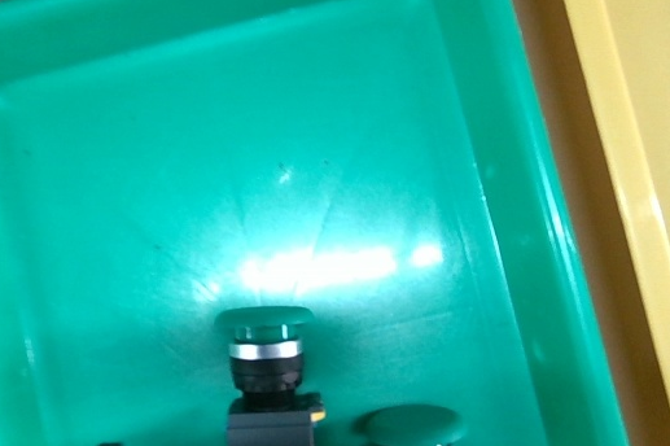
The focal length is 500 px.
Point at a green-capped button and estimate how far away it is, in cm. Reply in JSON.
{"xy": [419, 431], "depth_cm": 19.8}
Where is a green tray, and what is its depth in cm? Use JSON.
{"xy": [150, 153], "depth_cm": 22.6}
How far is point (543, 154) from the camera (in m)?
0.20
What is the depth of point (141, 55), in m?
0.23
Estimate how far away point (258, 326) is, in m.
0.20
